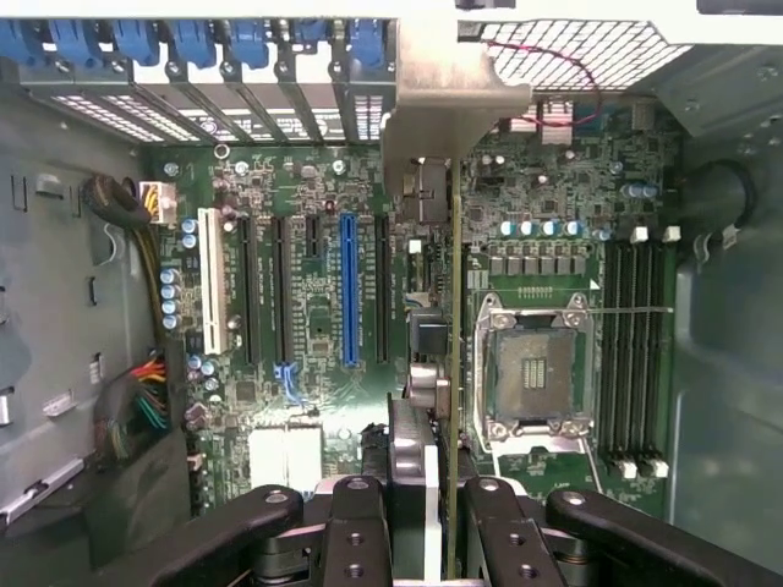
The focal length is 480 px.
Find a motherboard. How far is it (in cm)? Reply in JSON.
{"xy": [302, 274], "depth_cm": 29.6}
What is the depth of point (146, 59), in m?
0.17
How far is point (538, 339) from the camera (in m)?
0.30
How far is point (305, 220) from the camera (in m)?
0.29
